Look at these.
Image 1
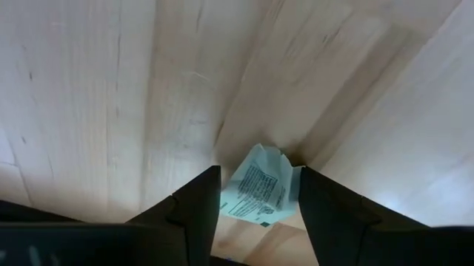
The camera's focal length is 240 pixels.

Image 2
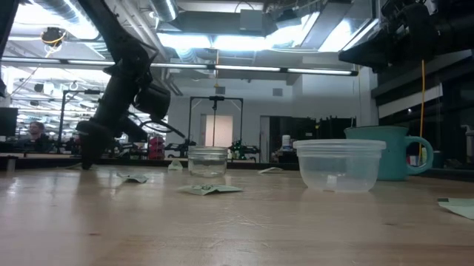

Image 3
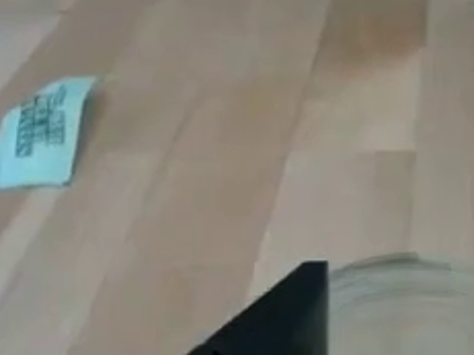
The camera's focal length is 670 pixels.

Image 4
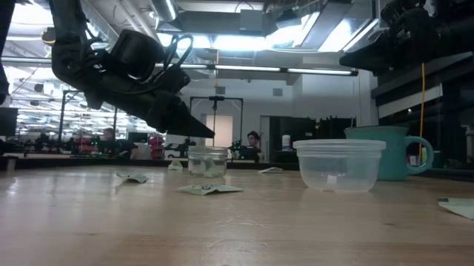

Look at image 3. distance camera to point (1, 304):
22.1 centimeters
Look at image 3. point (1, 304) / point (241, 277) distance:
7.7 centimeters
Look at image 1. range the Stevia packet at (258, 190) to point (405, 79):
5.9 centimeters
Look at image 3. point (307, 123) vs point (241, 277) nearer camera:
point (241, 277)
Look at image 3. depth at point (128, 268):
22.2 centimeters
